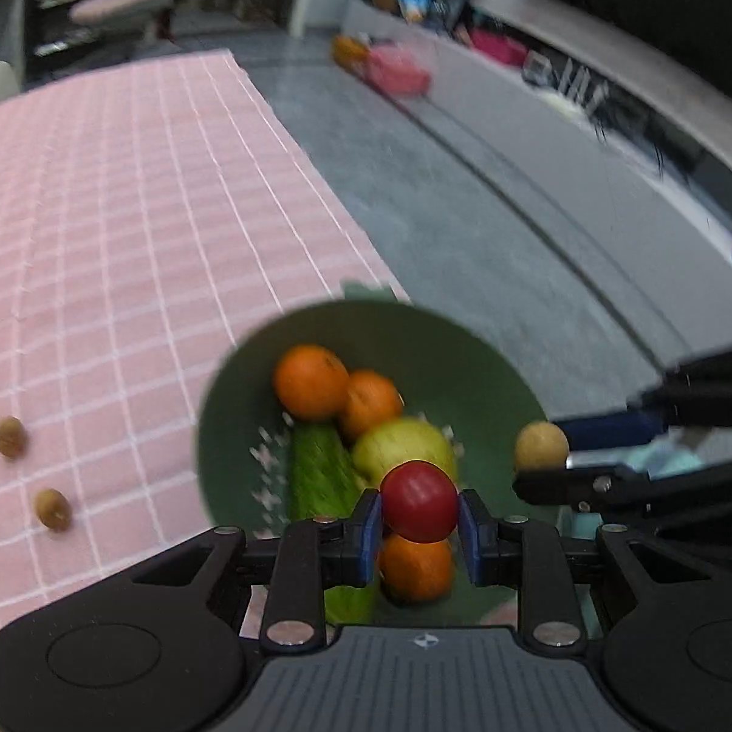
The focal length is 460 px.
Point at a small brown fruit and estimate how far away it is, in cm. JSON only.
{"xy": [53, 509], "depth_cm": 19.6}
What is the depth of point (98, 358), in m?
0.277
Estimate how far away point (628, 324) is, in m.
1.216
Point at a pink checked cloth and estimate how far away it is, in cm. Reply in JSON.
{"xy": [124, 219], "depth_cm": 35.8}
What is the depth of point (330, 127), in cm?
139.9
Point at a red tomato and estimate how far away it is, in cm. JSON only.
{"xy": [417, 493], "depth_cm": 13.9}
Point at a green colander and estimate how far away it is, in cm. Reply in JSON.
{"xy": [448, 375], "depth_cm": 30.7}
